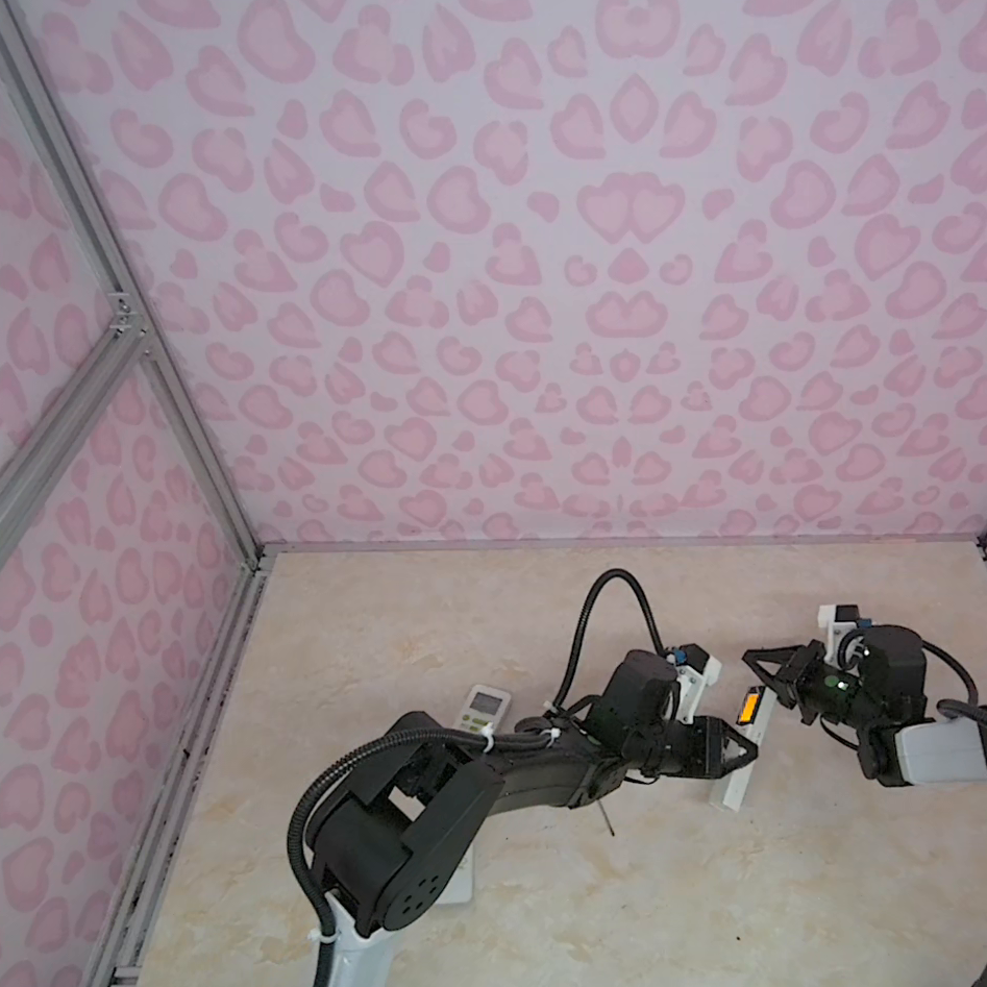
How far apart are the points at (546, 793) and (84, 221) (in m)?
0.784
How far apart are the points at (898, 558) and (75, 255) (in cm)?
115.4
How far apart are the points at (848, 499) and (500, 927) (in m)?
0.806
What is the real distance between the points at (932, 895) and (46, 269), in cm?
117.6
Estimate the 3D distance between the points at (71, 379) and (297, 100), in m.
0.381
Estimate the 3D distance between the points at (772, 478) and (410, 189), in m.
0.634
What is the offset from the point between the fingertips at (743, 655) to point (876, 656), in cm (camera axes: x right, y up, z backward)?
10.3, 0.8, 16.9
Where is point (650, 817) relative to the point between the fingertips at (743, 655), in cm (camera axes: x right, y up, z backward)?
-12.1, -19.2, 4.8
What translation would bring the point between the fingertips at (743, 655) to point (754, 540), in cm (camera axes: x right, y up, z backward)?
7.3, 16.9, -26.9
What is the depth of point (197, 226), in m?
0.880
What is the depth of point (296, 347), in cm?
99.7
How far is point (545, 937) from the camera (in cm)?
85.5
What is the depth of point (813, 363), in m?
1.033
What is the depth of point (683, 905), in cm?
87.6
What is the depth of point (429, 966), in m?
0.834
